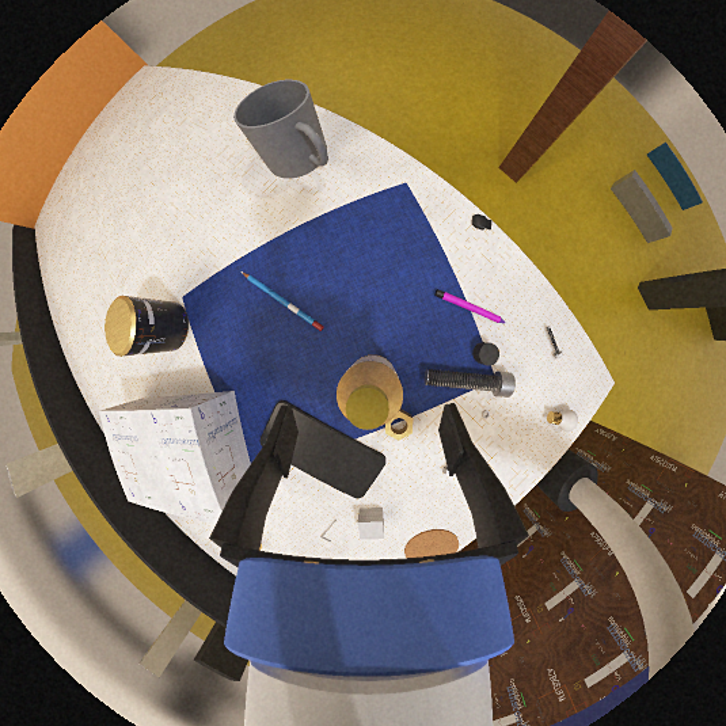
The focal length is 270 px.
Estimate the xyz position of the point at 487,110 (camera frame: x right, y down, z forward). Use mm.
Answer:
(791, -1591, 1010)

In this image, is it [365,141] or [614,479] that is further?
[614,479]

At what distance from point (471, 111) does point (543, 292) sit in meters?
1.676

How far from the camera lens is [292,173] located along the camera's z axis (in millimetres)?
284

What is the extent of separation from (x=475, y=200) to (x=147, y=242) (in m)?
1.374

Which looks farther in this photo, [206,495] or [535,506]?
[535,506]

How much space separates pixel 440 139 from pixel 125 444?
174.9 cm

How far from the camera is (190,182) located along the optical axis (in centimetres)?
30.5

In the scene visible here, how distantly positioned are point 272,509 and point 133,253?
1.641 ft

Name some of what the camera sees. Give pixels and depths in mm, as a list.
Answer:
- bottle [368,398]: 180 mm
- cap [486,353]: 284 mm
- pen [468,306]: 293 mm
- nut [403,430]: 311 mm
- phone [331,453]: 323 mm
- cube [371,523]: 305 mm

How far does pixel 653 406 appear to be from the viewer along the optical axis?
1.116 metres

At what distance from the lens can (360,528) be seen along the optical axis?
30.7cm

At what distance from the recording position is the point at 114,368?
0.348 meters

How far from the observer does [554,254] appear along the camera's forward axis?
3.597ft

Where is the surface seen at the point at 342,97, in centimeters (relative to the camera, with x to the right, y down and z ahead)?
(-12.5, -164.5, 106.3)

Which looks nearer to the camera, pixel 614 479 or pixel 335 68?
pixel 614 479

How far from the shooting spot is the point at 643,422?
1.135m

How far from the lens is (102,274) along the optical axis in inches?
13.11
